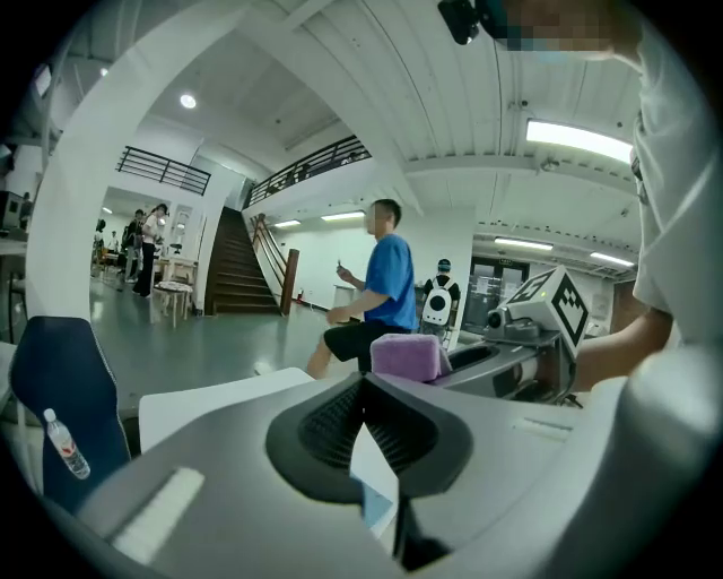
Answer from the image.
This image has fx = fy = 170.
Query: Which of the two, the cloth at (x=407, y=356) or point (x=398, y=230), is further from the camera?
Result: point (x=398, y=230)
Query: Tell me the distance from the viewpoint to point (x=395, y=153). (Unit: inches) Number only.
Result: 71.7
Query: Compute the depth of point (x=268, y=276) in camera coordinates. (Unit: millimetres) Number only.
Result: 3931
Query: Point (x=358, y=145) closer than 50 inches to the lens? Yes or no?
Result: No
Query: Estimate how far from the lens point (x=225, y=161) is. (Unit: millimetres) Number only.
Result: 4531
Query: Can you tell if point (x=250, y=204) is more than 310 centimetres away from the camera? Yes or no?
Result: Yes
